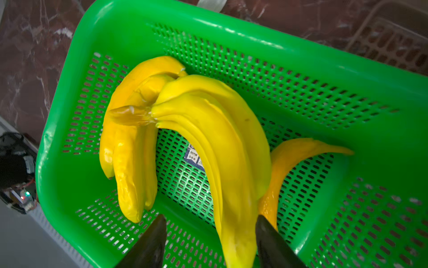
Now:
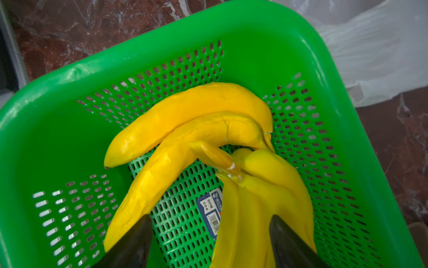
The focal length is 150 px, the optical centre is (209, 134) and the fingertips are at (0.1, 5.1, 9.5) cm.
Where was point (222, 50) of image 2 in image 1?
[105, 55]
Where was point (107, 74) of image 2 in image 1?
[60, 125]
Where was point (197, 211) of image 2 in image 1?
[190, 165]
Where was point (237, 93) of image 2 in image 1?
[139, 69]
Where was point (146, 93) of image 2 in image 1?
[98, 114]
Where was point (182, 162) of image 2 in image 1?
[129, 136]
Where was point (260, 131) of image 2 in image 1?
[168, 75]
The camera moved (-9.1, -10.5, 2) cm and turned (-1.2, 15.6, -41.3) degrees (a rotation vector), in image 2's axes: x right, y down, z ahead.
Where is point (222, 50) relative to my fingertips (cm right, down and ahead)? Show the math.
In image 1: (105, 55)
Lens distortion: small
Without the rotation = (105, 55) rotated by (1.2, -15.6, 41.3) degrees = (138, -40)
Disparity in y = -40 - 50 = -90 px
Pixels from centre = -40 - 134 = -174 px
Depth = (focal length * move down - pixels from centre * move ahead) / disparity = (150 * (-10.5) - (-174) * 2) / (-90) = (-1575 - (-348)) / (-90) = -1227 / (-90) = 13.6 cm
Right of the camera: about 1.2 cm
Down from the camera: about -7.0 cm
Offset = (right, down, depth) - fingertips = (1.2, -7.0, 13.6) - (0.1, 5.1, 9.5) = (1.1, -12.1, 4.1) cm
Between the fingers? no
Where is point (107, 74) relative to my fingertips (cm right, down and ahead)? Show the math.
In image 1: (60, 125)
Lens distortion: small
Without the rotation = (60, 125) rotated by (1.2, -15.6, 41.3) degrees = (18, -34)
Disparity in y = -34 - 74 = -108 px
Pixels from centre = -34 - 134 = -168 px
Depth = (focal length * move down - pixels from centre * move ahead) / disparity = (150 * (-10.5) - (-168) * 2) / (-108) = (-1575 - (-336)) / (-108) = -1239 / (-108) = 11.5 cm
Right of the camera: about -7.8 cm
Down from the camera: about -4.3 cm
Offset = (right, down, depth) - fingertips = (-7.8, -4.3, 11.5) - (0.1, 5.1, 9.5) = (-7.9, -9.4, 2.0) cm
Between the fingers? no
